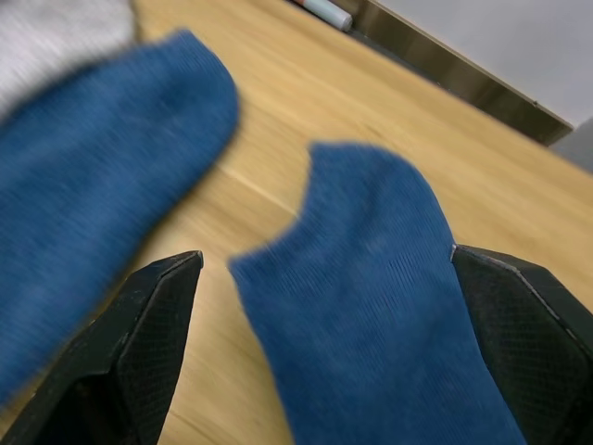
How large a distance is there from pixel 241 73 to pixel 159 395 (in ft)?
0.513

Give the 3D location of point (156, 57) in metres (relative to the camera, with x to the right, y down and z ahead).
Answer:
(-0.069, -0.078, 0.173)

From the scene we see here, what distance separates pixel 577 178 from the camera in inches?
7.16

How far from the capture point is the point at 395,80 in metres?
0.191

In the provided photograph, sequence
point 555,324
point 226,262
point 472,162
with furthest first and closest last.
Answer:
point 472,162 > point 226,262 > point 555,324

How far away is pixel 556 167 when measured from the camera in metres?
0.183

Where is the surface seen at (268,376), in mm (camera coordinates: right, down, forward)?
(-11, 57, 133)

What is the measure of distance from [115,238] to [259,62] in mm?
114

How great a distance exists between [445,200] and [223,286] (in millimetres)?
108

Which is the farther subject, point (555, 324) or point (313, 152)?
point (313, 152)

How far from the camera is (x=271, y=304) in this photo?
0.448ft

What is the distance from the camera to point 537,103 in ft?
2.793

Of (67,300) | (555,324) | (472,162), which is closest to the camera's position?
(555,324)

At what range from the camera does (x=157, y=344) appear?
0.234ft

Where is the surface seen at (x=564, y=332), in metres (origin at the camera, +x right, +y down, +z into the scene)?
(0.046, 0.019, 0.062)

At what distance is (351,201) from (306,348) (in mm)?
63

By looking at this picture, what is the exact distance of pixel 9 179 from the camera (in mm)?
142

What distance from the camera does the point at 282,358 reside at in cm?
13.0

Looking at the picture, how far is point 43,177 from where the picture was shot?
143 mm

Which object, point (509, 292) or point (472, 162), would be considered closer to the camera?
point (509, 292)

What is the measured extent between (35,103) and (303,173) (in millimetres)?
125

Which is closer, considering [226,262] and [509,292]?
[509,292]

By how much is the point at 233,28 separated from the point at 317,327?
161mm
